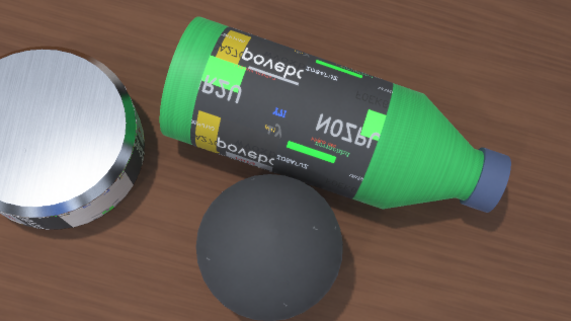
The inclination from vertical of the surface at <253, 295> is 40°.
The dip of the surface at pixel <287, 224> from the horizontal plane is 10°.
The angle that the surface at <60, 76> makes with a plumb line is 90°.
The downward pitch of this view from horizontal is 71°.
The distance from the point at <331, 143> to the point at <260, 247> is 2.4 inches.
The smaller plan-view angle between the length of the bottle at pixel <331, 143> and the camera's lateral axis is 18°.
